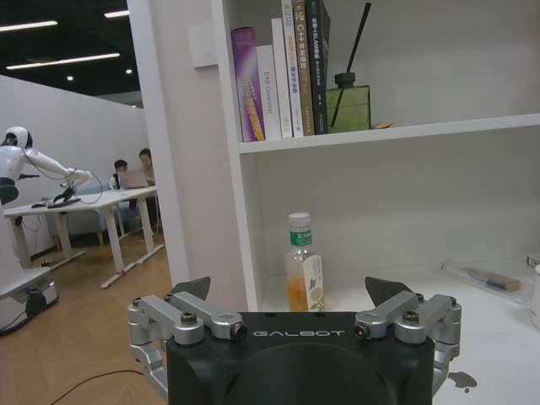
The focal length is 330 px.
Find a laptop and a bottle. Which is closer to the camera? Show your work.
Laptop: at (133, 179), depth ~ 436.1 cm
Bottle: at (302, 263), depth ~ 61.5 cm
Comparison: 61.5 < 436.1
Closer to the camera: bottle
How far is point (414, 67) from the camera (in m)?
0.76
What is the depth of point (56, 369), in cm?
185.2
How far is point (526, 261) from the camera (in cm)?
79.9
